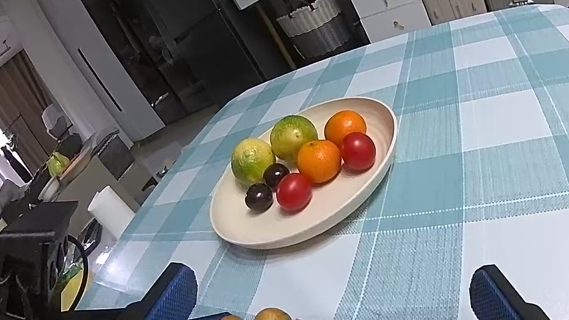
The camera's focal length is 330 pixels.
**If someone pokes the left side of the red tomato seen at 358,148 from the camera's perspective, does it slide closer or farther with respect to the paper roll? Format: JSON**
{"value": "farther"}

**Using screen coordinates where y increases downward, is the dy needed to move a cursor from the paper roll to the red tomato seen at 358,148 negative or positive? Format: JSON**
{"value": "negative"}

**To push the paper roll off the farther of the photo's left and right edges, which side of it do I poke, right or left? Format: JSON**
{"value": "left"}

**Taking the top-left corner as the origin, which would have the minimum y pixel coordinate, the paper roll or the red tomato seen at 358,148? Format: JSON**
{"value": "the red tomato"}

